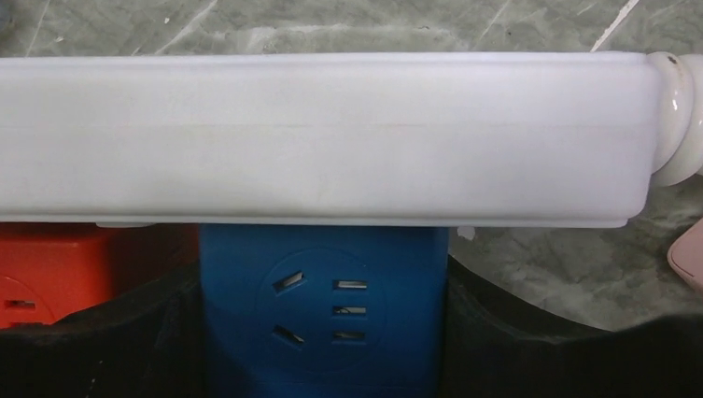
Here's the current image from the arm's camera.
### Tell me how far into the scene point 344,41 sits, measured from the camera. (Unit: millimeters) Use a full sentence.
From where the picture was taken, point 344,41 is about 168 mm away.

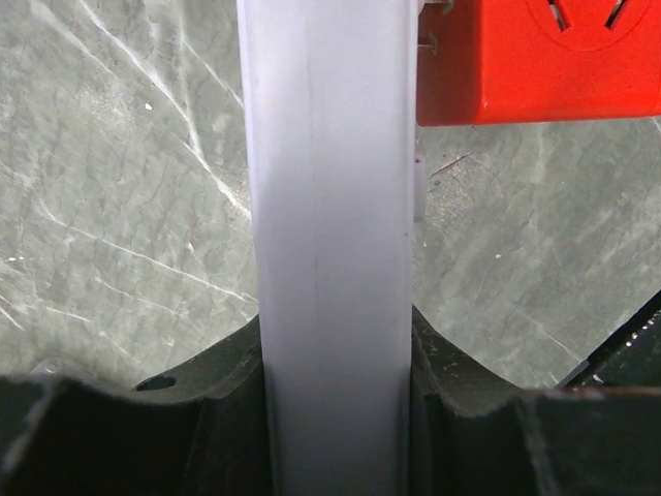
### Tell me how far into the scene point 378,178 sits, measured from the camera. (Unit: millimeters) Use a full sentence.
From where the picture was taken, point 378,178 is about 77 mm away.

